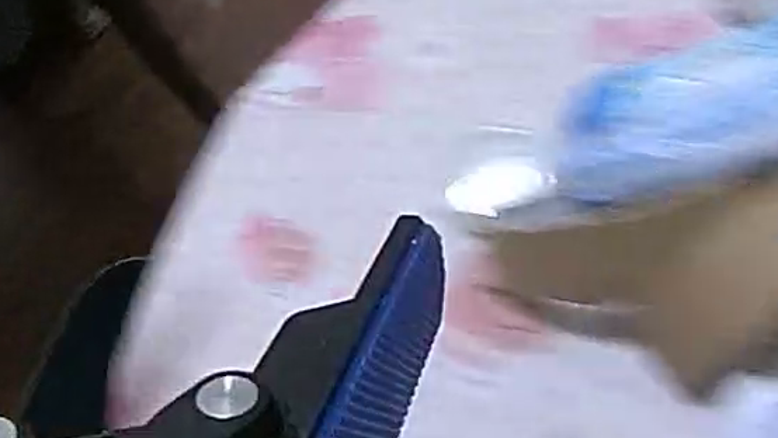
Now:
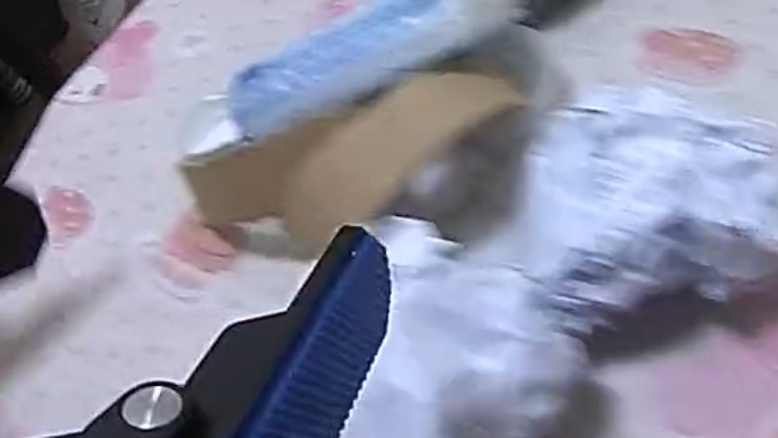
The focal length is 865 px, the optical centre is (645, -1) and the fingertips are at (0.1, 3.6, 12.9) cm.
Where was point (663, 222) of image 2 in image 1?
out of view
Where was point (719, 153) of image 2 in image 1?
out of view
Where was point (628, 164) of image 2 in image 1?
out of view
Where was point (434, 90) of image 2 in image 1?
out of view
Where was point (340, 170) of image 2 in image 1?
[737, 265]
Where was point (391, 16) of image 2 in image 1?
out of view
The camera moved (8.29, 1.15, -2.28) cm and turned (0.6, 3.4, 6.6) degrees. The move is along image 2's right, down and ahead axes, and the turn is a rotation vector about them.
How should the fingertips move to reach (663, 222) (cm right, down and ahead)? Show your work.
Same point in image 1: out of view, so can't triangulate
Depth by eye ~ 15.6 cm
Right of the camera = (x - centre x) * depth / focal length = (663 - 645) * 15.6 / 865 = 0.3 cm
Down from the camera = (y - centre y) * depth / focal length = (222 - (-1)) * 15.6 / 865 = 4.0 cm
Offset = (right, down, depth) - fingertips = (0.3, 4.0, 15.6) - (0.1, 3.6, 12.9) = (0.2, 0.4, 2.7) cm
Would the fingertips close on that exact spot? no
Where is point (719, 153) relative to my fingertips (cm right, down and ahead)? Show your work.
Same point in image 1: out of view, so can't triangulate
Depth by eye ~ 17.0 cm
Right of the camera = (x - centre x) * depth / focal length = (719 - 645) * 17.0 / 865 = 1.5 cm
Down from the camera = (y - centre y) * depth / focal length = (153 - (-1)) * 17.0 / 865 = 3.0 cm
Offset = (right, down, depth) - fingertips = (1.5, 3.0, 17.0) - (0.1, 3.6, 12.9) = (1.4, -0.6, 4.1) cm
Would the fingertips close on that exact spot? no
